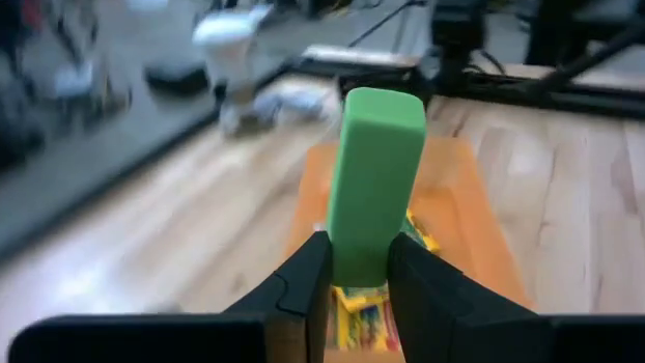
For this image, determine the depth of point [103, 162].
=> 2108 millimeters
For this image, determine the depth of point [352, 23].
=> 3942 millimeters
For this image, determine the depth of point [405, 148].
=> 87 millimeters
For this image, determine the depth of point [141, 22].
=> 4031 millimeters
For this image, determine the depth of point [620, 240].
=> 348 millimeters
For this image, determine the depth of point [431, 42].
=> 563 millimeters
